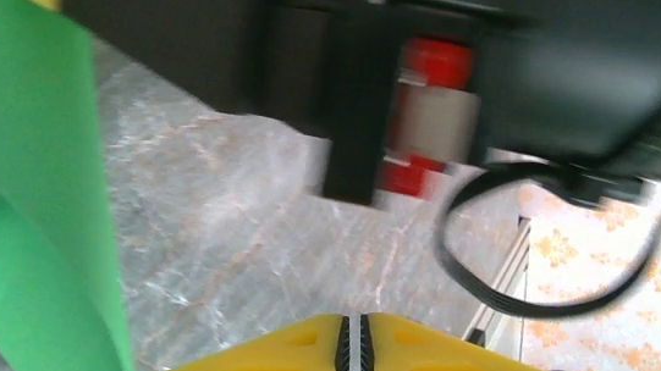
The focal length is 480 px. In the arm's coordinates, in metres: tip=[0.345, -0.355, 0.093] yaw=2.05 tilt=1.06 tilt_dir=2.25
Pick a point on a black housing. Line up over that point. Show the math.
Black housing: at (453, 9)
Going straight down, the gripper lands at: (114, 247)
Gap right in the picture ≈ -0.012 m (as if seen from straight overhead; perspective puts the point's pixel right of the landing spot)
Gap up in the picture ≈ 0.060 m
Picture right, in the arm's axes = (cos(yaw), sin(yaw)) = (cos(2.05), sin(2.05)) = (-0.461, 0.887)
Picture up, in the arm's axes = (-sin(yaw), cos(yaw)) = (-0.887, -0.461)
Move = gap right · picture right + gap up · picture up = -0.012 · (-0.461, 0.887) + 0.060 · (-0.887, -0.461) = (-0.048, -0.038) m
Target = tip + move = (0.345, -0.355) + (-0.048, -0.038) = (0.297, -0.393) m
Distance to move = √((-0.048)² + (-0.038)²) = 0.061 m
Already lined up (within 0.02 m)? 0.061 ≥ 0.02, so no
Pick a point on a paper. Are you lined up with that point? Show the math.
Paper: at (37, 181)
Going straight down, the gripper lands at: (114, 247)
Gap right in the picture ≈ -0.017 m
Gap up in the picture ≈ 0.024 m
Picture right, in the arm's axes = (cos(yaw), sin(yaw)) = (cos(2.05), sin(2.05)) = (-0.461, 0.887)
Picture up, in the arm's axes = (-sin(yaw), cos(yaw)) = (-0.887, -0.461)
Move = gap right · picture right + gap up · picture up = -0.017 · (-0.461, 0.887) + 0.024 · (-0.887, -0.461) = (-0.013, -0.026) m
Target = tip + move = (0.345, -0.355) + (-0.013, -0.026) = (0.332, -0.381) m
Distance to move = √((-0.013)² + (-0.026)²) = 0.029 m
Lined up (within 0.02 m)? 0.029 ≥ 0.02, so no
